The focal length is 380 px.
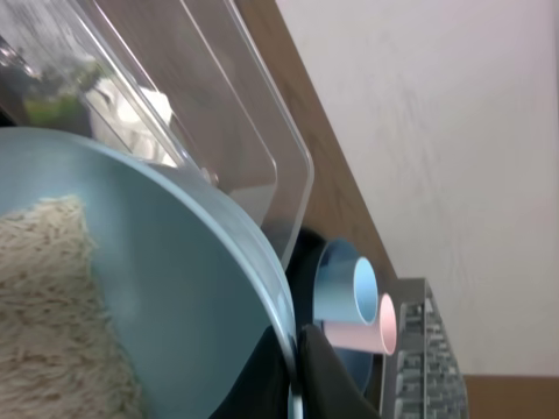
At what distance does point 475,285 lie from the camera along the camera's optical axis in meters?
0.88

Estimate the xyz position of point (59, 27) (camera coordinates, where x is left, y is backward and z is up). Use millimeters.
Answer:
(122, -214, 102)

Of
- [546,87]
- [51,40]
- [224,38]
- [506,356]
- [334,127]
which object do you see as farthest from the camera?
[506,356]

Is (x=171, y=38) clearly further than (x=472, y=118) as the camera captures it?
No

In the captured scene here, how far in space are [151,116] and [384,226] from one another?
0.64 metres

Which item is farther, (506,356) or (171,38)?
(506,356)

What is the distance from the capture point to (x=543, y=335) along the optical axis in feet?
3.08

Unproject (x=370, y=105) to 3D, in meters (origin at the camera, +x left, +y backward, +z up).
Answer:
(-0.157, -0.642, 0.178)

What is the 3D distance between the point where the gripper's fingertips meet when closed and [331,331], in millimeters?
432

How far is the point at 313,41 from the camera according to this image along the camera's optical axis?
59.4cm

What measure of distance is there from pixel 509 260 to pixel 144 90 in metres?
0.81

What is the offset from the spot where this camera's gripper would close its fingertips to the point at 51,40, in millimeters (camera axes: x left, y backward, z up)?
(127, -115, 127)

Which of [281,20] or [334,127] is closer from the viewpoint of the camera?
[281,20]

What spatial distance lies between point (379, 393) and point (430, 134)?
1.442 ft

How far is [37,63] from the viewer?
207 millimetres

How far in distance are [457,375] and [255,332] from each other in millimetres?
922

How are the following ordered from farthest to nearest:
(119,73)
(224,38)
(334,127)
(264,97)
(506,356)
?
(506,356), (334,127), (264,97), (224,38), (119,73)

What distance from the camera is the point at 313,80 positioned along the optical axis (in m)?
0.64

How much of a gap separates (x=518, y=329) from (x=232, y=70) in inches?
40.00

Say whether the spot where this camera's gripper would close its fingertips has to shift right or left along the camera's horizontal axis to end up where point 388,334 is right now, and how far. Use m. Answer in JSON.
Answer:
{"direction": "right", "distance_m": 0.145}

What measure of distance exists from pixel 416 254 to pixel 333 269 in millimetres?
487

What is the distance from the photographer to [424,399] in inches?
21.96

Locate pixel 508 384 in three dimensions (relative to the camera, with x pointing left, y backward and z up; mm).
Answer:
(-676, -1080, -518)

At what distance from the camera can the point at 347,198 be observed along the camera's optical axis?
714 millimetres

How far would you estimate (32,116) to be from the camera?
22.1 cm

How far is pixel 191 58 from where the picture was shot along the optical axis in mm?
290

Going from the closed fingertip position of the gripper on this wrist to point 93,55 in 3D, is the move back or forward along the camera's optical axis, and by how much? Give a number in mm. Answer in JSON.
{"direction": "forward", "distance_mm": 135}
